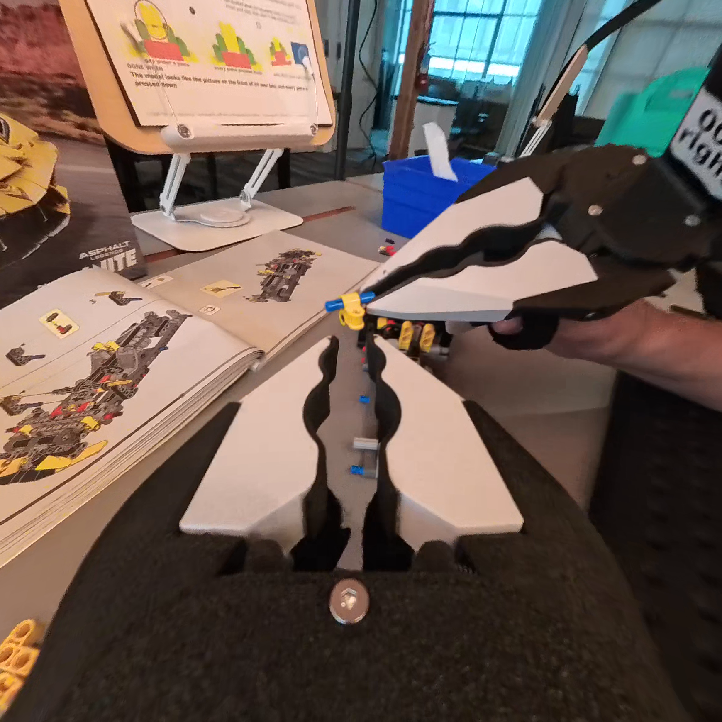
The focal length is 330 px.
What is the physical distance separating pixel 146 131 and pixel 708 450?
1.862 ft

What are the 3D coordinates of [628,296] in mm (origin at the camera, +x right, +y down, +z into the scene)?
(116, -28, 147)

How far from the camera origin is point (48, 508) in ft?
0.59

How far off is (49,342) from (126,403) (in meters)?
0.10

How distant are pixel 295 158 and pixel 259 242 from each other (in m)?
4.30

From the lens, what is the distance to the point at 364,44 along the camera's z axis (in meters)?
4.79

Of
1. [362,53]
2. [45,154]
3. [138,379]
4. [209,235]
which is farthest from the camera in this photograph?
[362,53]

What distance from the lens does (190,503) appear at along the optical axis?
6.7cm

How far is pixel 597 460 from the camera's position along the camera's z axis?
9.99 inches

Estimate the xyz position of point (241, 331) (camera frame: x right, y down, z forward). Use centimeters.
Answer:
(-11.2, -2.6, 31.4)

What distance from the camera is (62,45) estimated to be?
0.861ft

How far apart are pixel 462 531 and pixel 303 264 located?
1.405 feet

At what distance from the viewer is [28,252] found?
0.28 metres

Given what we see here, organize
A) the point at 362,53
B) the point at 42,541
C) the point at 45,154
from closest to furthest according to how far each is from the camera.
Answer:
the point at 42,541 → the point at 45,154 → the point at 362,53

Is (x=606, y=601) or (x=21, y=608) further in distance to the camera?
(x=21, y=608)

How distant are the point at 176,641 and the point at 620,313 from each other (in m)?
0.26

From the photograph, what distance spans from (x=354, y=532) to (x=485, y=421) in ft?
0.45

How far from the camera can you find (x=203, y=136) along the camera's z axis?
1.203 ft

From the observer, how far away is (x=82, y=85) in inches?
10.98

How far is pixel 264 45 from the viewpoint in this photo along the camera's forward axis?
0.43 metres

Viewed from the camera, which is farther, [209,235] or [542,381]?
[209,235]

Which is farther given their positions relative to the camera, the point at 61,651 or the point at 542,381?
the point at 542,381

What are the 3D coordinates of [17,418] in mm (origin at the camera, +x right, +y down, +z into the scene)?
(-226, 38, 218)
